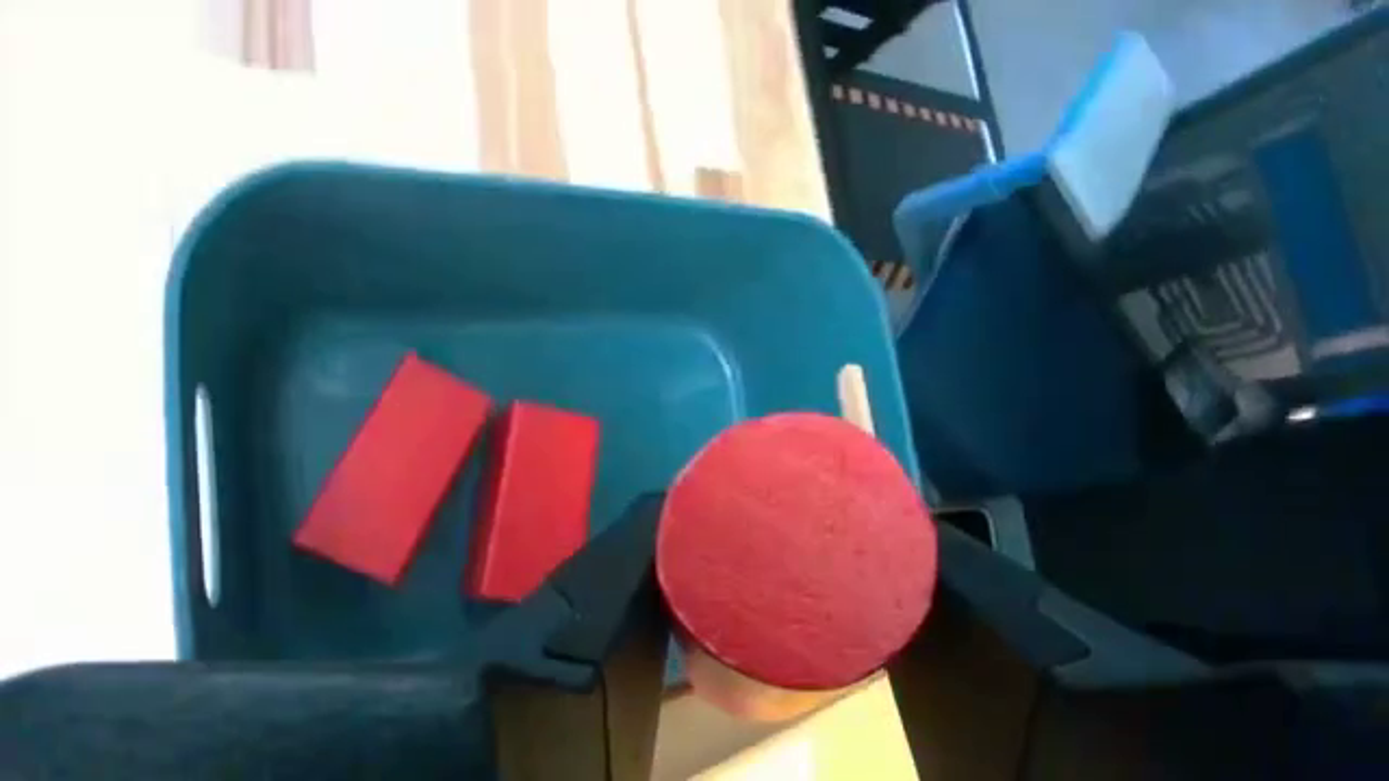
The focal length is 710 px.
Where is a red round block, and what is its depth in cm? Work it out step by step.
Position in the image: (797, 549)
Edges: (693, 458), (904, 645)
Apparent size = √((904 − 693)² + (645 − 458)²) = 282 px
Real size ≈ 2.9 cm
Depth = focal length × real size / apparent size = 710 × 2.9 / 282 = 7.3 cm
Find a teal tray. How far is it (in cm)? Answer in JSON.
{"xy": [239, 259], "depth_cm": 16.3}
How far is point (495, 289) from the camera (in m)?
0.233
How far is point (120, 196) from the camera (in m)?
0.201
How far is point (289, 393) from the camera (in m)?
0.213
